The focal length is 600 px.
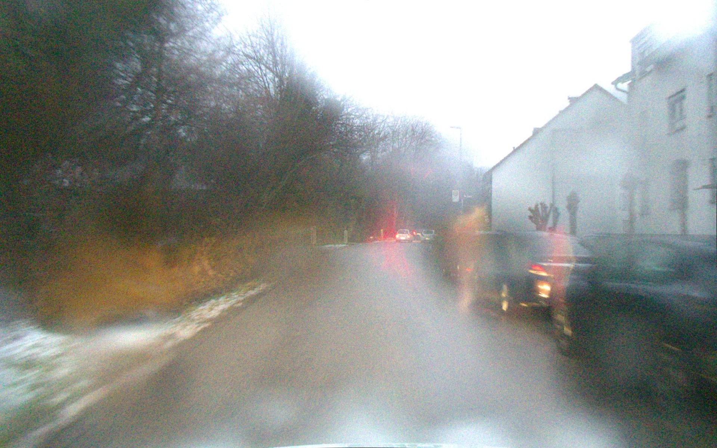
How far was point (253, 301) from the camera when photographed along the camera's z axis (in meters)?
12.0

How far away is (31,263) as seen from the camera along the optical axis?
8.64m

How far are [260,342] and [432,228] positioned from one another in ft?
203

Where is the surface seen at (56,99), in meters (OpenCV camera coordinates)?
(-4.21, -1.57, 8.25)

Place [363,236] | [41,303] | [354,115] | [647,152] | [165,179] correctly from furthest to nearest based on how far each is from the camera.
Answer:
[363,236] → [647,152] → [354,115] → [165,179] → [41,303]

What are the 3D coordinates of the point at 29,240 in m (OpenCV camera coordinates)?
(-4.65, 0.27, 8.38)

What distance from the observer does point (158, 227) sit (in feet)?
44.0

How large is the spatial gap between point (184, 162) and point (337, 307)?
672 centimetres

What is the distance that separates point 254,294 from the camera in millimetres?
13238

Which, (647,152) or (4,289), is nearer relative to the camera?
(4,289)

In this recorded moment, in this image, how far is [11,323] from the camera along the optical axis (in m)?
7.15

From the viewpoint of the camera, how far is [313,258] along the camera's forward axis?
27.6m

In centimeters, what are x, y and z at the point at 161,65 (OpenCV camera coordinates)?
(-423, -309, 1258)

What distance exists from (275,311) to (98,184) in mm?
4004

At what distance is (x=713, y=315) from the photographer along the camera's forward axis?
4.62m

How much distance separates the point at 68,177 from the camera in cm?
937

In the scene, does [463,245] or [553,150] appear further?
[553,150]

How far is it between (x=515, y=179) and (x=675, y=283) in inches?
1450

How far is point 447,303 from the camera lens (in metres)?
11.6

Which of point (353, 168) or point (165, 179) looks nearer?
point (165, 179)

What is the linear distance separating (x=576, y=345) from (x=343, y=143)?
17.5 meters

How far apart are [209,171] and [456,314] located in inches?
408

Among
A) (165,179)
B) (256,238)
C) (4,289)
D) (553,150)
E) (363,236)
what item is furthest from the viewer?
(363,236)
